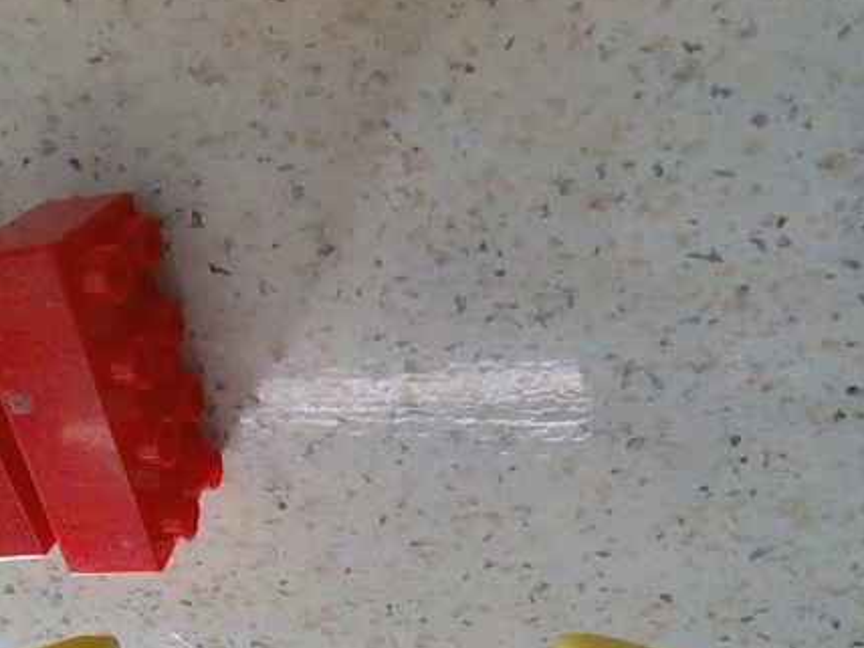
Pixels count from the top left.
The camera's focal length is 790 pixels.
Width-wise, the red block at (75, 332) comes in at 3 cm.
